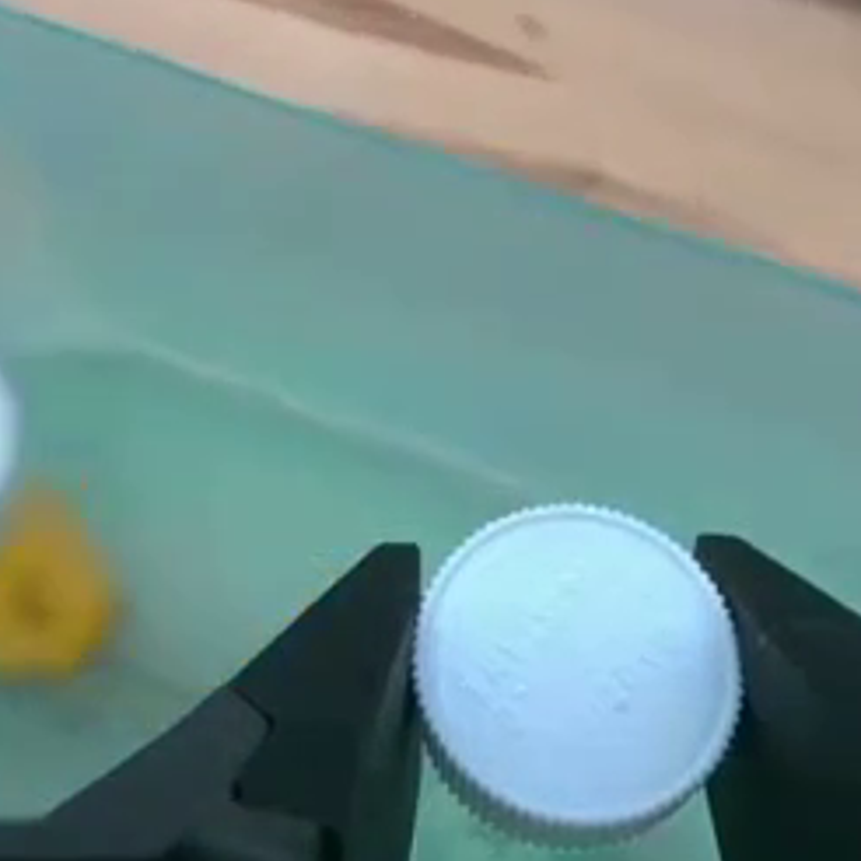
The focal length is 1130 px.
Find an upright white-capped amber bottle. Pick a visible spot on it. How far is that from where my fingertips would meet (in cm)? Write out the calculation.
Where the fingertips would meet: at (542, 589), depth ≈ 10.9 cm
Upright white-capped amber bottle: at (579, 663), depth ≈ 9.0 cm
Forward = object depth − fingertip depth = 9.0 − 10.9 = -1.9 cm
Right of the fingertips ≈ 0.1 cm
Down from the fingertips ≈ 0.3 cm
Straight-line distance = √(forward² + right² + down²) = √((-1.9)² + 0.1² + 0.3²) = 1.9 cm
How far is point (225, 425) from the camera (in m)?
0.19
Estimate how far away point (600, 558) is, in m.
0.09
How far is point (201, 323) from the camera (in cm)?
19.4
